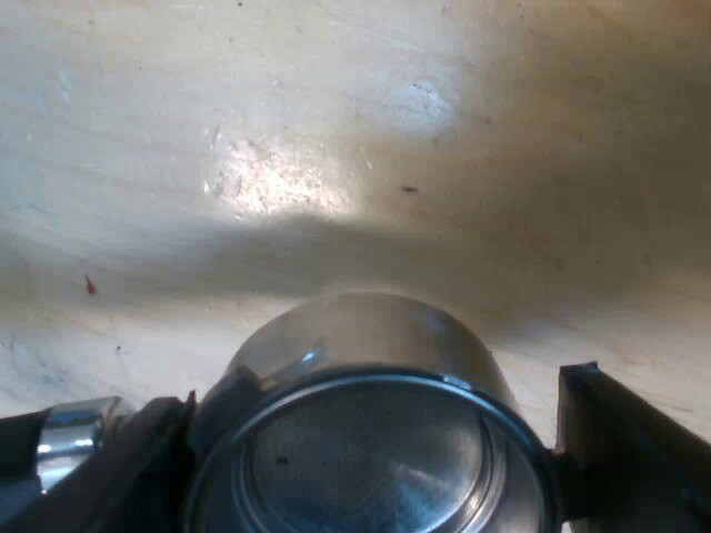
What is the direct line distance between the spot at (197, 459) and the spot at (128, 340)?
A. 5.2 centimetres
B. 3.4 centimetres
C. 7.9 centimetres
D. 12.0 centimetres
D

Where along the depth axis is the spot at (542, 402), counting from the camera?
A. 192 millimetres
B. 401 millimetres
A

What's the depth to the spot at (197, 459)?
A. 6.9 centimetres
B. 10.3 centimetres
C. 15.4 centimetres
B

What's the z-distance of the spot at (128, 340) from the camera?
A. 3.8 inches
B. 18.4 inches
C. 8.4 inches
C

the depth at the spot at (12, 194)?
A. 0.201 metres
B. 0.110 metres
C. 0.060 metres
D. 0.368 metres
A

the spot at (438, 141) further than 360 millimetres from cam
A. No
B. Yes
A

